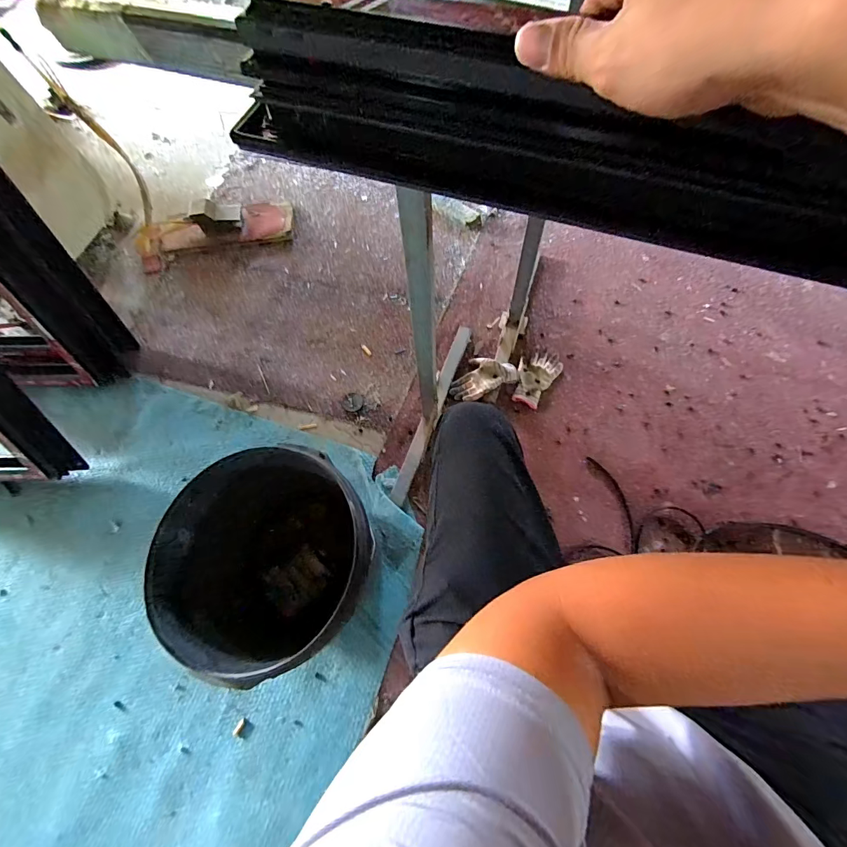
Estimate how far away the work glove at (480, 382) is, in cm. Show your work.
Edges: (449, 395), (515, 366)
True span ≈ 21.1 cm
Span in the image = √((515 - 449)² + (395 - 366)²) = 72 px
Focal length ≈ 400 px
Depth = focal length · true span / span in the image = 400 · 21.1 / 72 = 117.2 cm
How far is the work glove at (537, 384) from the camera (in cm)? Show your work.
Edges: (547, 353), (523, 404)
True span ≈ 16.8 cm
Span in the image = √((547 - 523)² + (404 - 353)²) = 56 px
Depth = focal length · true span / span in the image = 400 · 16.8 / 56 = 120.0 cm
